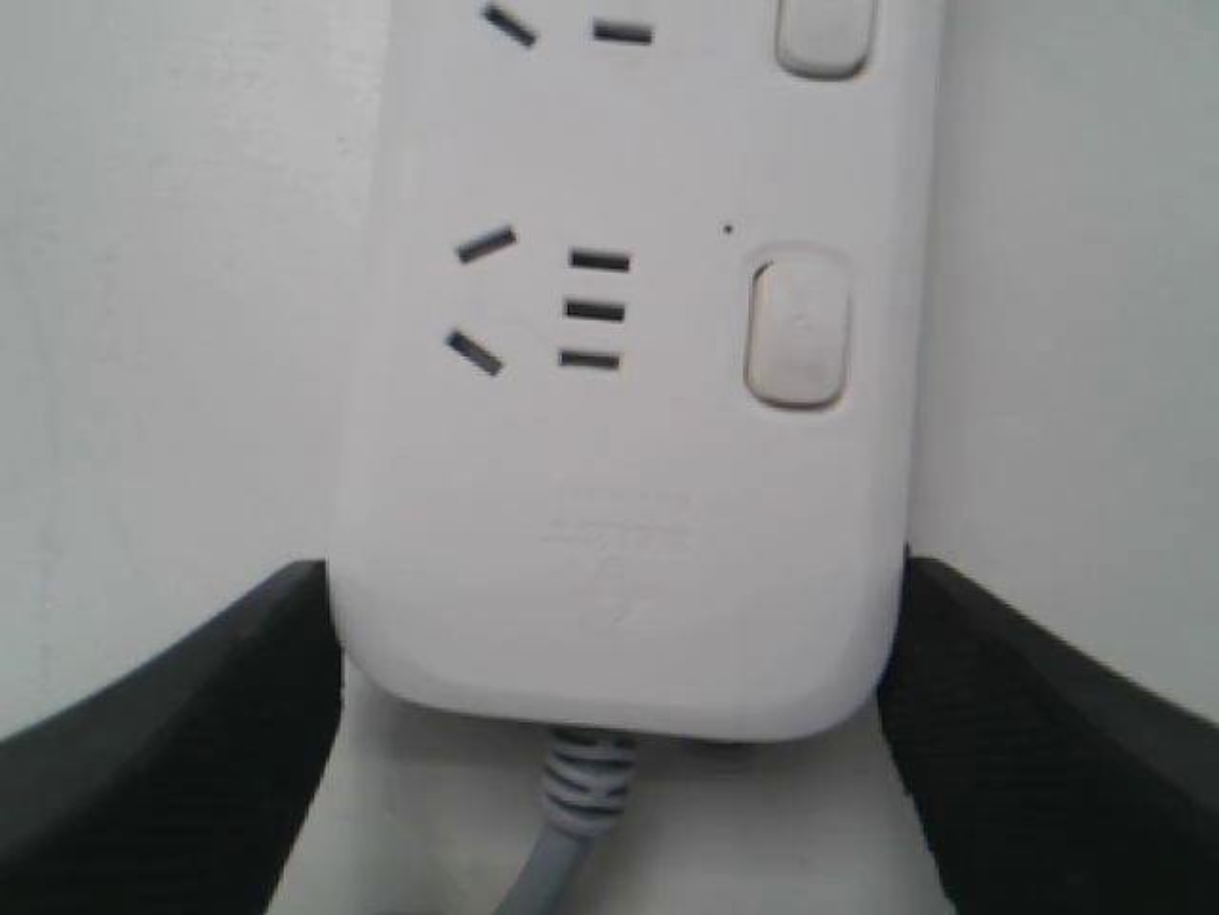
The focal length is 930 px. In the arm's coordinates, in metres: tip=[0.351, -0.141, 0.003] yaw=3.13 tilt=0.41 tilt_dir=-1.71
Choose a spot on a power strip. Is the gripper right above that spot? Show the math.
Power strip: pixel (623, 487)
Where the gripper would land: (619, 665)
Offset right in the image ≈ 0.000 m
Offset up in the image ≈ 0.023 m
Image right, in the arm's axes = (cos(yaw), sin(yaw)) = (cos(3.13), sin(3.13)) = (-1.000, 0.012)
Image up, in the arm's axes = (-sin(yaw), cos(yaw)) = (-0.012, -1.000)
Move = offset right * image right + offset up * image up = 0.000 * (-1.000, 0.012) + 0.023 * (-0.012, -1.000) = (0.000, -0.023) m
Goal = tip + move = (0.351, -0.141) + (0.000, -0.023) = (0.351, -0.164) m
Length of the move = sqrt(0.000^2 + (-0.023)^2) = 0.023 m
Lined up (within 0.02 m)? 0.023 >= 0.02, so no
